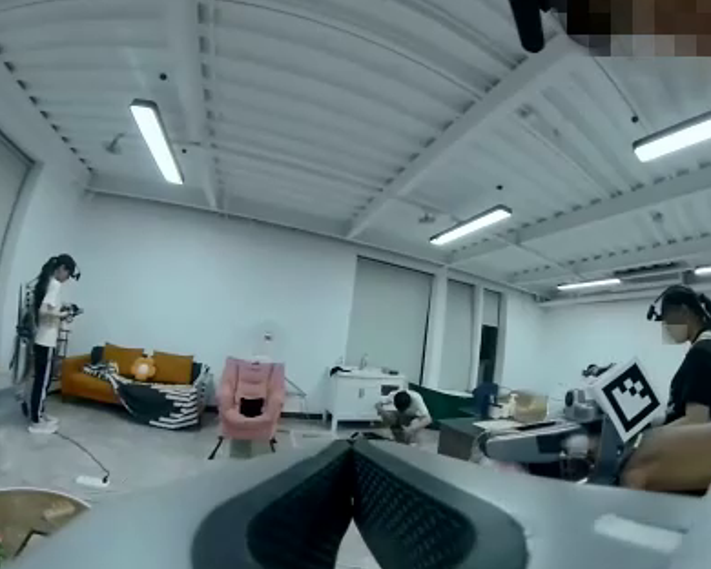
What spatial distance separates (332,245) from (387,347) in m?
1.847

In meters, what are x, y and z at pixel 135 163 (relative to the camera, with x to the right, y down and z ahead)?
(-2.667, -1.548, 2.744)

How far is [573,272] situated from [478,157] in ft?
10.894

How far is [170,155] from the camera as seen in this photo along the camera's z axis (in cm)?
204.0

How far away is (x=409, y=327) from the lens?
14.955 ft

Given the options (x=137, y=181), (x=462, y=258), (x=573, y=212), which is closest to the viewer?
(x=573, y=212)

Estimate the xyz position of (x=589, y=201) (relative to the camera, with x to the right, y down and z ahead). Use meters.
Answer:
(2.606, -0.991, 2.505)

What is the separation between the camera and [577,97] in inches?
55.76

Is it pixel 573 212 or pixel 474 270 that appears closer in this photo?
pixel 573 212

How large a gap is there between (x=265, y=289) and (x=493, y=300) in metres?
4.456

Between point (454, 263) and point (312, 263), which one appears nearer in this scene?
point (312, 263)

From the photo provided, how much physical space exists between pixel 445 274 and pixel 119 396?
521.2cm

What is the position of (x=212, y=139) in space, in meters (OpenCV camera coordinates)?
(-1.386, -1.445, 2.396)

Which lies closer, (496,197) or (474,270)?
(496,197)

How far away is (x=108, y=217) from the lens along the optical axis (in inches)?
121.39

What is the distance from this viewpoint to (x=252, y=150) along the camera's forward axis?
2.578 m

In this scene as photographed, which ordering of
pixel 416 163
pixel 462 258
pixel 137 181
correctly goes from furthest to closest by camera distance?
pixel 462 258 → pixel 137 181 → pixel 416 163

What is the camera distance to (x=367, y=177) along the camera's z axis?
291.2 cm

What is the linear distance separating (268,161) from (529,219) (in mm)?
3200

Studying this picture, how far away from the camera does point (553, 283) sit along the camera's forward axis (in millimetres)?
4753

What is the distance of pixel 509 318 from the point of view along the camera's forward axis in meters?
5.258

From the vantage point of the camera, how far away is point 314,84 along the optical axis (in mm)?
1776

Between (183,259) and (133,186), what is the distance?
50.42 inches
